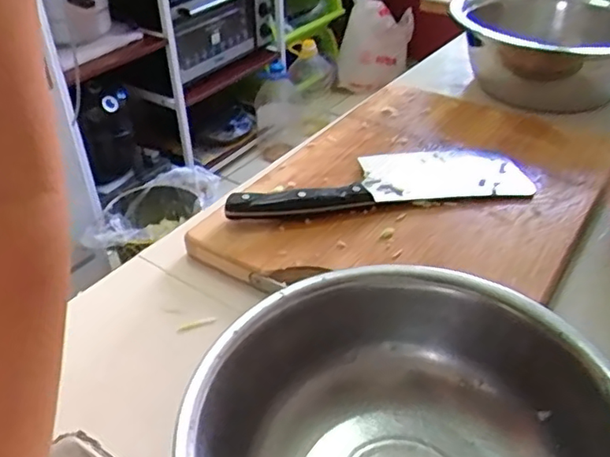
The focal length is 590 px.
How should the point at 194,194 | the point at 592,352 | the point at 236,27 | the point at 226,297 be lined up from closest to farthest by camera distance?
the point at 592,352 < the point at 226,297 < the point at 194,194 < the point at 236,27

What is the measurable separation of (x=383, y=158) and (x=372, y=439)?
292 millimetres

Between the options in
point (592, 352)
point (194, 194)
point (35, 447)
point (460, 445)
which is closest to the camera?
point (35, 447)

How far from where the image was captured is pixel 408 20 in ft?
8.253

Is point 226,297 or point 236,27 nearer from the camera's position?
point 226,297

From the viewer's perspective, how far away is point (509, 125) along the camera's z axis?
644 mm

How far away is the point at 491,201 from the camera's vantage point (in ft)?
1.745

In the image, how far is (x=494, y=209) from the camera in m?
0.522

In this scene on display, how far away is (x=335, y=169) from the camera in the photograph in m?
0.579

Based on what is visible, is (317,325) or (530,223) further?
(530,223)

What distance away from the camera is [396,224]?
19.74 inches

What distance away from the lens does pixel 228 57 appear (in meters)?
2.065

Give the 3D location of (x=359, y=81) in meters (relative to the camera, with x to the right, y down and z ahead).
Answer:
(0.251, -0.674, 2.700)

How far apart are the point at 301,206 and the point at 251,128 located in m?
1.594

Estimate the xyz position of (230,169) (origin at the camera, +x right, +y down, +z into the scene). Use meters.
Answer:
(-0.256, -0.204, 2.019)

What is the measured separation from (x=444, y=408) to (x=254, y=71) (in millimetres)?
1822

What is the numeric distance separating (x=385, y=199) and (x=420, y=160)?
7.5 cm

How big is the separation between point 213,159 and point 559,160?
5.098 feet

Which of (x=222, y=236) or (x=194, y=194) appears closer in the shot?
(x=222, y=236)

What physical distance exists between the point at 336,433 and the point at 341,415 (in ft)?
0.040

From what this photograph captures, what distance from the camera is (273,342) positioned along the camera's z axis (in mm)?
379

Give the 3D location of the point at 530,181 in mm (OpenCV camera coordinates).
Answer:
(209, -44, 547)

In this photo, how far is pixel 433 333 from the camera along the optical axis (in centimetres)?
37.5
